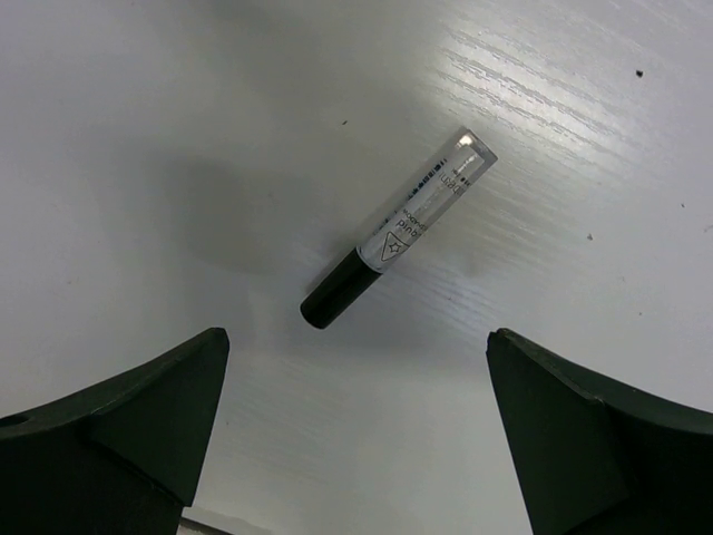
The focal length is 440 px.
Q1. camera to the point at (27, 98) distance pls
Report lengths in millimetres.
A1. 150 millimetres

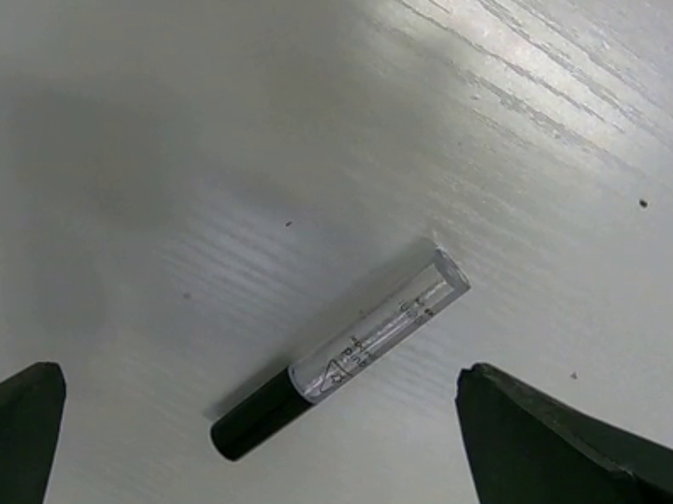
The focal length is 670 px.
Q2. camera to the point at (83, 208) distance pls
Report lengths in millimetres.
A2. 180 millimetres

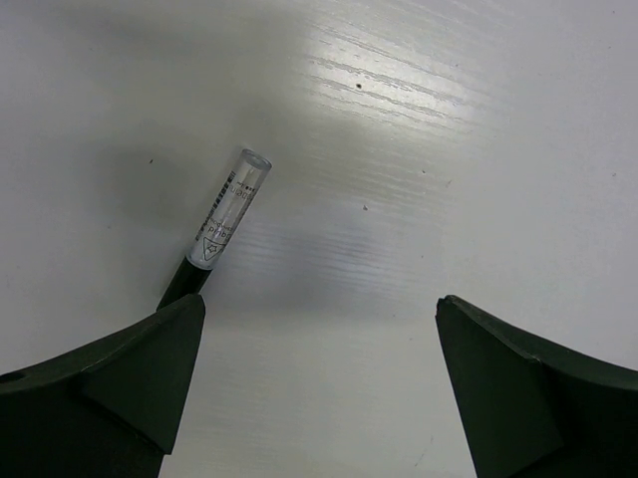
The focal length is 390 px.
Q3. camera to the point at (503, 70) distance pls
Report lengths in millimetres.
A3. 168 millimetres

